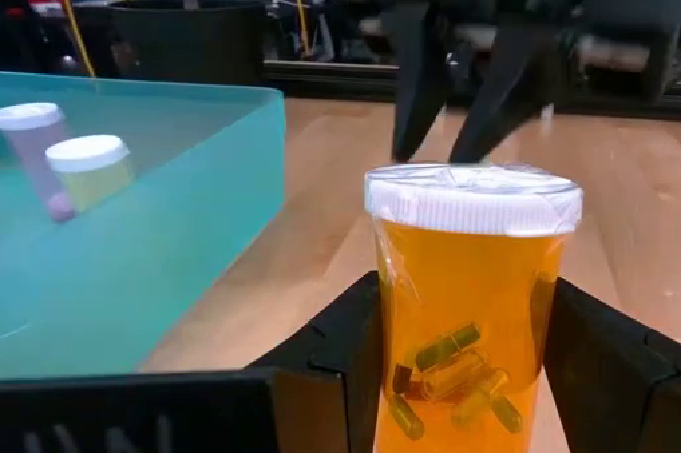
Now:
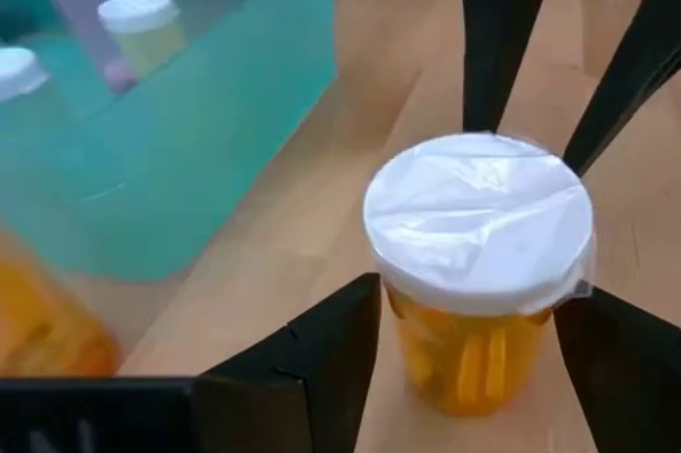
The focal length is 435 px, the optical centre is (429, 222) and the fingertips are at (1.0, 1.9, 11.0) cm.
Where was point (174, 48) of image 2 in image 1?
[122, 183]
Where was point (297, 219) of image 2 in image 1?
[226, 352]
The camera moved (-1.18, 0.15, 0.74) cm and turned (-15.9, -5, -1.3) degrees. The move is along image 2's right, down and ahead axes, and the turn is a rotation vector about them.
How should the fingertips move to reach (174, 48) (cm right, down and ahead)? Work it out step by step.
Same point in image 1: (122, 183)
Lens distortion: small, but the point shifts too little to triangulate reliably
Depth by eye ≈ 17.9 cm
Right of the camera = (x − centre x) × depth / focal length = (174 − 429) × 17.9 / 435 = -10.5 cm
Down from the camera = (y − centre y) × depth / focal length = (48 − 222) × 17.9 / 435 = -7.2 cm
Offset = (right, down, depth) − fingertips = (-10.5, -7.2, 17.9) − (1.0, 1.9, 11.0) = (-11.5, -9.1, 6.9) cm
Between the fingers? no
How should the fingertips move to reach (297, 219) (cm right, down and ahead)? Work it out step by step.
Same point in image 1: (226, 352)
Lens distortion: small
Corrected for the turn = (226, 352) rotated by (15.9, 5, 1.3) degrees = (276, 221)
Parallax in x = 276 − 297 = -21 px
Pixels from centre = 276 − 429 = -153 px
Depth = (focal length × move right − pixels from centre × move ahead) / parallax = (435 × (-1.18) − (-153) × 0.74) / (-21) = (-513.3 − (-113.22)) / (-21) = -400.08 / (-21) = 19.1 cm
Right of the camera = (x − centre x) × depth / focal length = (297 − 429) × 19.1 / 435 = -5.8 cm
Down from the camera = (y − centre y) × depth / focal length = (219 − 222) × 19.1 / 435 = -0.1 cm
Offset = (right, down, depth) − fingertips = (-5.8, -0.1, 19.1) − (1.0, 1.9, 11.0) = (-6.8, -2.0, 8.1) cm
Between the fingers? no
